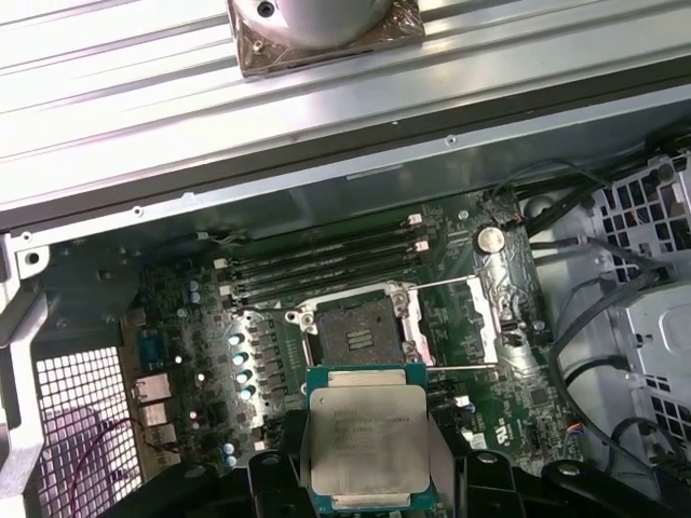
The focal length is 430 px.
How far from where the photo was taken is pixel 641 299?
24.2cm

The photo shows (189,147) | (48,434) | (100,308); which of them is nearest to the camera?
(48,434)

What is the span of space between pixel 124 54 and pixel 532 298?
398mm

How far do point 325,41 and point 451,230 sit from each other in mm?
185

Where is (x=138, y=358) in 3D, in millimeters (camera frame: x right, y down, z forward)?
(-149, 70, 311)

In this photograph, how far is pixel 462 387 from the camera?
1.014ft

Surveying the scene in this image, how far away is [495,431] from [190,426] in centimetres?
22.7

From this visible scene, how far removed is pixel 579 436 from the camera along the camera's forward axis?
0.319 metres

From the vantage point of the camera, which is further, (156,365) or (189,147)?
(189,147)

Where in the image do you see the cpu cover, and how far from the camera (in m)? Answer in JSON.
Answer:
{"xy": [459, 324], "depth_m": 0.323}

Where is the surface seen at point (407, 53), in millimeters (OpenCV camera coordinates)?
(55, -181, 365)

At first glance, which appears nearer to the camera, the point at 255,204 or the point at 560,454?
the point at 255,204

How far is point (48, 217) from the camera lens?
18.4 cm

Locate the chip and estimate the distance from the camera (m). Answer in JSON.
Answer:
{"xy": [366, 437], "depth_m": 0.154}

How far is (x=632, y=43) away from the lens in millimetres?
357

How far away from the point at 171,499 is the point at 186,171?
0.432 feet

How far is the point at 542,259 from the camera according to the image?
340 mm

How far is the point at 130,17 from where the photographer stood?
0.374 metres

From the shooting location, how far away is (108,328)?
0.276m
